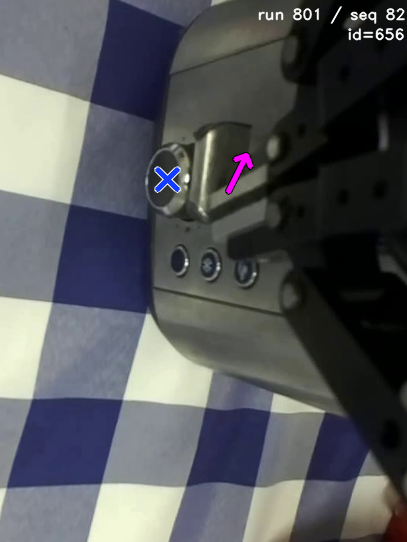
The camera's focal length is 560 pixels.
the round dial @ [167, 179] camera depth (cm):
18.8
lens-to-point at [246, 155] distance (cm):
17.9
